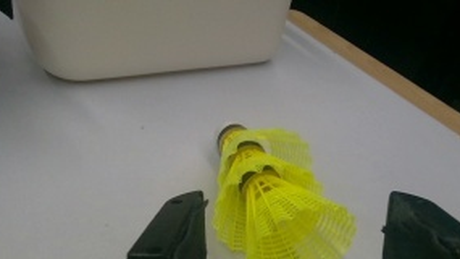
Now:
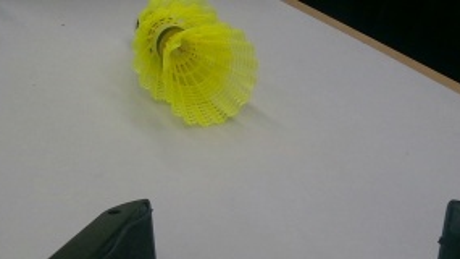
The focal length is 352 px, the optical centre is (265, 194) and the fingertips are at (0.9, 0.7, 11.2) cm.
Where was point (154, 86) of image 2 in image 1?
[231, 233]
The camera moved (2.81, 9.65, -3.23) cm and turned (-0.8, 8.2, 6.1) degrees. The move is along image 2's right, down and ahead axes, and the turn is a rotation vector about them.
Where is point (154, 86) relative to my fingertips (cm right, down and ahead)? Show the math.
In image 1: (231, 233)
Lens distortion: small
With the camera's turn undone = (231, 233) rotated by (0.8, -8.2, -6.1) degrees = (183, 235)
Parallax in y = 235 − 86 = 149 px
Pixels from centre = 235 − 194 = 41 px
Depth = (focal length × move down − pixels from centre × move ahead) ÷ parallax = (352 × 9.65 − 41 × (-3.23)) ÷ 149 = (3396.8 − (-132.43)) ÷ 149 = 3529.23 ÷ 149 = 23.7 cm
Right of the camera = (x − centre x) × depth ÷ focal length = (154 − 265) × 23.7 ÷ 352 = -7.5 cm
Down from the camera = (y − centre y) × depth ÷ focal length = (86 − 194) × 23.7 ÷ 352 = -7.3 cm
From the fingertips = (right, down, depth) − fingertips = (-7.5, -7.3, 23.7) − (0.9, 0.7, 11.2) = (-8.4, -8.0, 12.5) cm
Is that point where the fingertips would close? no
